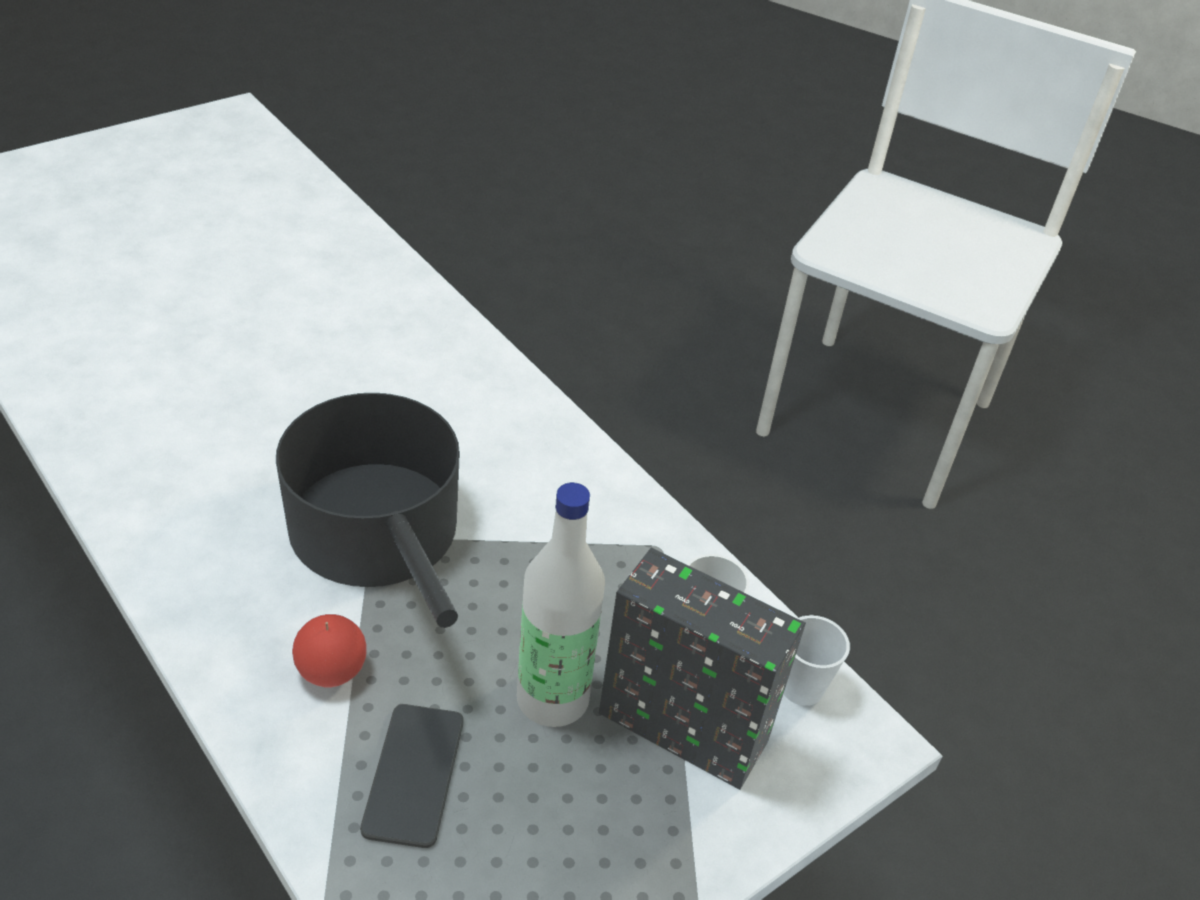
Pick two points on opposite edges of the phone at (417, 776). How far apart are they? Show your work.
True size ≈ 7.2 cm
Endpoints: (377, 767), (449, 784)
Size in pixels = sqrt((449 - 377)^2 + (784 - 767)^2) = 74 px
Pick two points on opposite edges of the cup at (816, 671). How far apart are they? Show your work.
True size ≈ 9.1 cm
Endpoints: (810, 704), (826, 619)
Size in pixels = sqrt((826 - 810)^2 + (704 - 619)^2) = 86 px
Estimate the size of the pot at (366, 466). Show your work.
True size ≈ 23.0 cm
Endpoints: (365, 586), (368, 393)
Size in pixels = sqrt((368 - 365)^2 + (586 - 393)^2) = 193 px
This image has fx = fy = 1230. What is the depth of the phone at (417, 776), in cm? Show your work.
Distance = focal length * true size / size in pixels = 1230 * 7.2 / 74 = 119.7 cm
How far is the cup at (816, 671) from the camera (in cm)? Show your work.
Distance = focal length * true size / size in pixels = 1230 * 9.1 / 86 = 130.2 cm
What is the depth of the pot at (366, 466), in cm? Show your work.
Distance = focal length * true size / size in pixels = 1230 * 23.0 / 193 = 146.6 cm
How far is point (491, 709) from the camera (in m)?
1.268
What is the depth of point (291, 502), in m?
1.320
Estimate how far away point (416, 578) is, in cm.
122.0
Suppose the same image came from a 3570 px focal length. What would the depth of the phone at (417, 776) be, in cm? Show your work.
Distance = focal length * true size / size in pixels = 3570 * 7.2 / 74 = 347.4 cm
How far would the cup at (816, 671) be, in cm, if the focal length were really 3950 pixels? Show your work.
Distance = focal length * true size / size in pixels = 3950 * 9.1 / 86 = 418.0 cm
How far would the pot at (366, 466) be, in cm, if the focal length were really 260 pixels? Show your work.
Distance = focal length * true size / size in pixels = 260 * 23.0 / 193 = 31.0 cm
